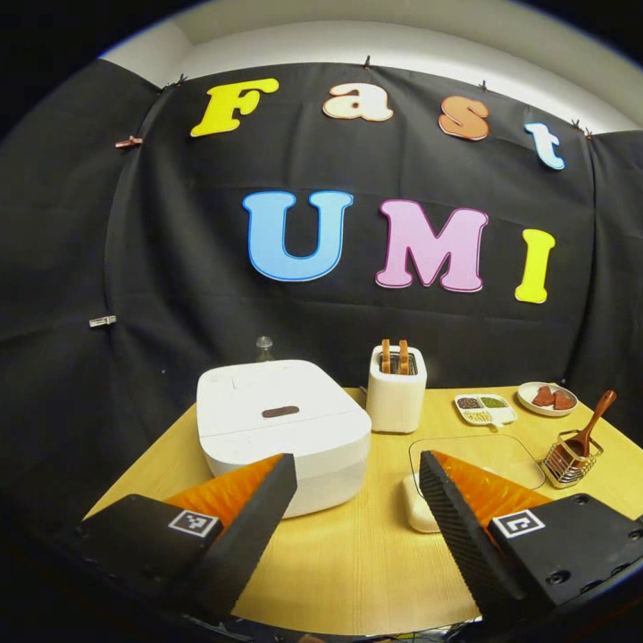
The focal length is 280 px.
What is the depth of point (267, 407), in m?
0.364
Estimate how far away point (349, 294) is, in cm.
83.6
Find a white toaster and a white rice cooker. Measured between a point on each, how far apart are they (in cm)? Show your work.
White toaster: pixel (397, 392), depth ≈ 56.8 cm
White rice cooker: pixel (282, 438), depth ≈ 29.6 cm
Difference in the image plane ≈ 17.1 cm
Depth difference = 56.8 - 29.6 = 27.2 cm
Straight-line distance = √(difference in the image plane² + depth difference²) = √(17.1² + 27.2²) = 32.1 cm
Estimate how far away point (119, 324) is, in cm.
70.7
